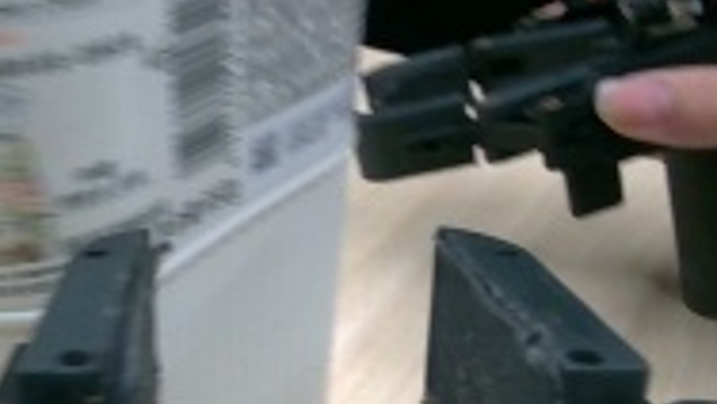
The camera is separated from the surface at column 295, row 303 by 17 cm.
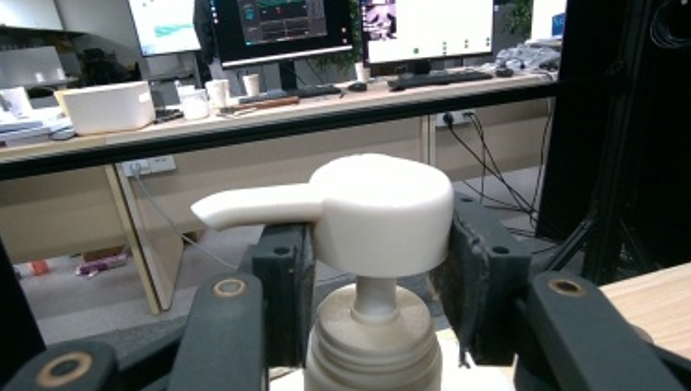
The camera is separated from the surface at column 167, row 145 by 93 cm.
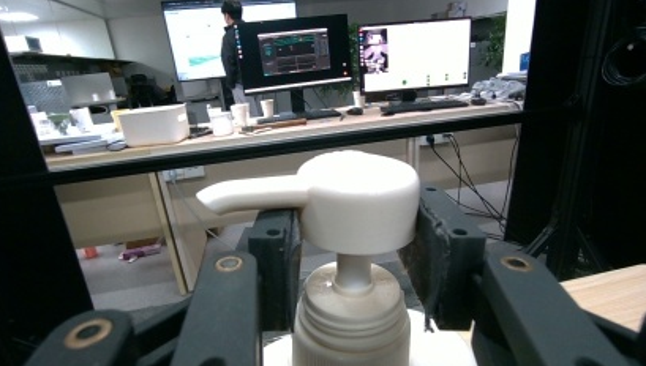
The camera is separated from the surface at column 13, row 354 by 106 cm.
